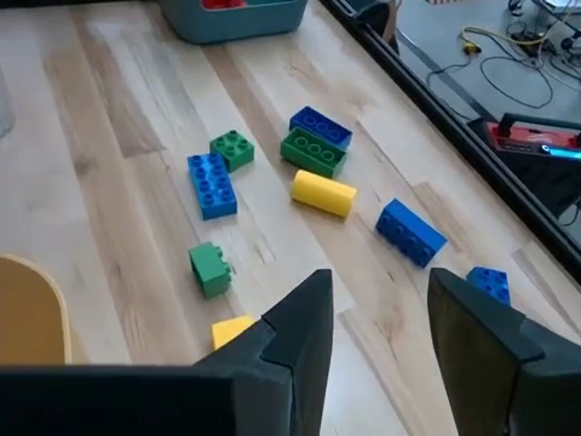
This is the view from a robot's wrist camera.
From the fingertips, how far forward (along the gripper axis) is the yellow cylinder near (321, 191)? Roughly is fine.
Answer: Along the gripper's pointing direction, the yellow cylinder near (321, 191) lies ahead of the fingertips by 27 cm.
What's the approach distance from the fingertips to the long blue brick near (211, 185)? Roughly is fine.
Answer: The gripper's remaining advance to be level with the long blue brick near (211, 185) is 25 cm.
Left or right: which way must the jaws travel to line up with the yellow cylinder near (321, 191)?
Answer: To grasp the yellow cylinder near (321, 191), the jaws have to slide left.
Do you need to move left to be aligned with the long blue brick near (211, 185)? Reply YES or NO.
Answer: YES
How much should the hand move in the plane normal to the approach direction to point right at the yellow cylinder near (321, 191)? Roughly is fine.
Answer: The in-plane displacement from the gripper axis to the yellow cylinder near (321, 191) amounts to 3 cm left and 5 cm down.
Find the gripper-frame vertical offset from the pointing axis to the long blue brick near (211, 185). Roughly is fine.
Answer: The gripper's vertical error to the long blue brick near (211, 185), expressed in its own frame, is 4 cm down.
